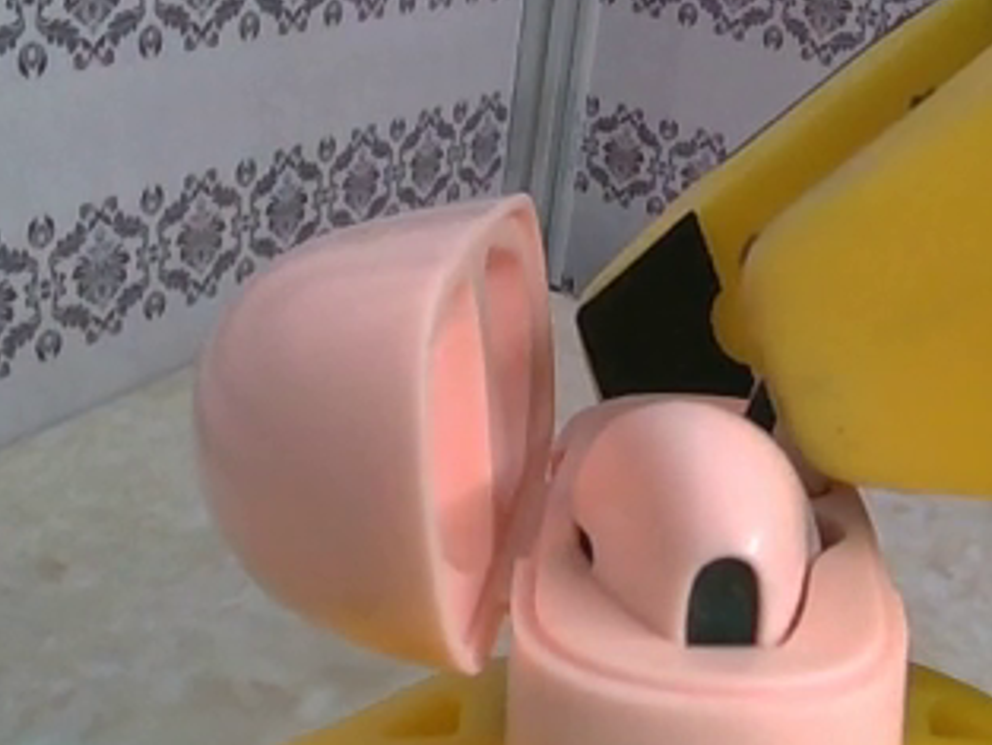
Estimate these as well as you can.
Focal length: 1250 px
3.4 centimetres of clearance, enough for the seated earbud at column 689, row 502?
Yep.
